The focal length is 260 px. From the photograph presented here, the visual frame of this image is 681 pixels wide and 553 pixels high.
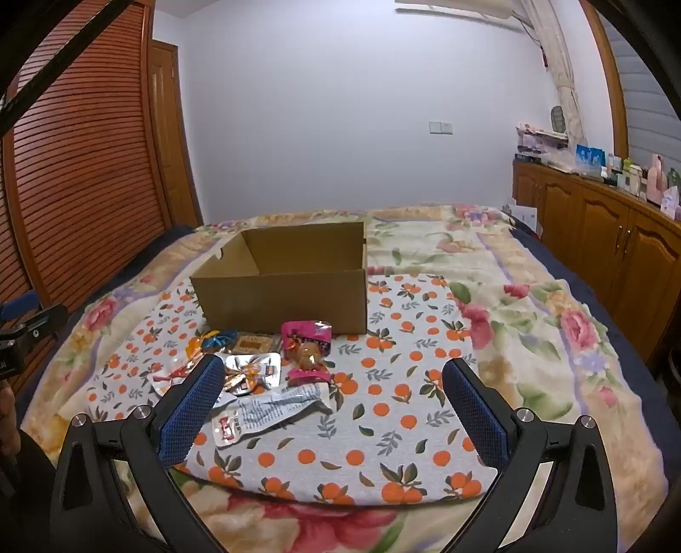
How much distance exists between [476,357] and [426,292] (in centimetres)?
18.4

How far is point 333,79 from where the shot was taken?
143.1 cm

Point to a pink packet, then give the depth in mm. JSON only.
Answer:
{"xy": [307, 345], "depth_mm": 389}

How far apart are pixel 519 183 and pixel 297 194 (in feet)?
5.589

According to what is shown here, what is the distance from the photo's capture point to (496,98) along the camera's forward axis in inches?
50.47

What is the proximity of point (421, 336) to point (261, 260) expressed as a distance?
17.02 inches

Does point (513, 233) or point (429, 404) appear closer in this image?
point (429, 404)

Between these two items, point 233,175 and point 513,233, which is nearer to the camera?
point 513,233

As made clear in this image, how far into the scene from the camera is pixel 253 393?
34.7 cm

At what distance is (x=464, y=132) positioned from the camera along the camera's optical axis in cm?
148.7

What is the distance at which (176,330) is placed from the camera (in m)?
0.491

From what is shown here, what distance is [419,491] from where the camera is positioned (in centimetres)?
20.2

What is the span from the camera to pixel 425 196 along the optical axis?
5.854 ft

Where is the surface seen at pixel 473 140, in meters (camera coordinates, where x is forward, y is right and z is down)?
(1.500, 1.013, -1.030)

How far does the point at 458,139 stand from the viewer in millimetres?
1524

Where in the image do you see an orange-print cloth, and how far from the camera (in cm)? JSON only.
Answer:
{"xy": [404, 383], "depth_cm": 34.0}

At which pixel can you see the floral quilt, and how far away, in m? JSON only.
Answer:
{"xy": [531, 319], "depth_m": 0.425}

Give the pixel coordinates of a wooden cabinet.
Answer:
[596,229]

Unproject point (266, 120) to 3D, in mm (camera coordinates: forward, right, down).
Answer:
(1623, -495, -1195)

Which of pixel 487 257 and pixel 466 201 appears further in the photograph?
pixel 466 201

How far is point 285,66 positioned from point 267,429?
208.2 cm
